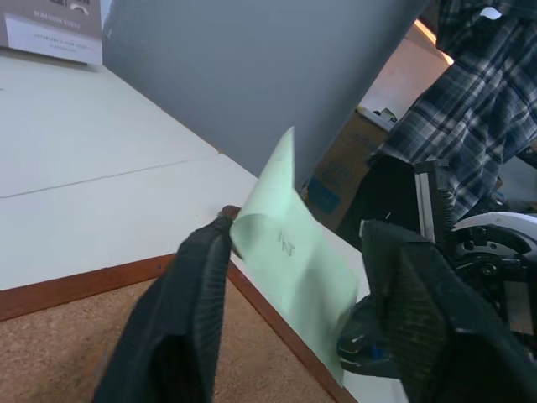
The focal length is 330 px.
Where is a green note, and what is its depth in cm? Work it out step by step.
Pixel: (298, 253)
Edges: (258, 178), (343, 374)
Size in the image = √((343 − 258)² + (374 − 178)²) = 214 px
Physical size ≈ 7.5 cm
Depth = focal length × physical size ÷ size in the image = 330 × 7.5 ÷ 214 = 11.6 cm
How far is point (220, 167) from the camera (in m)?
0.543
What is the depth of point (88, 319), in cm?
19.2
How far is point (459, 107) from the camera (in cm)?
82.5
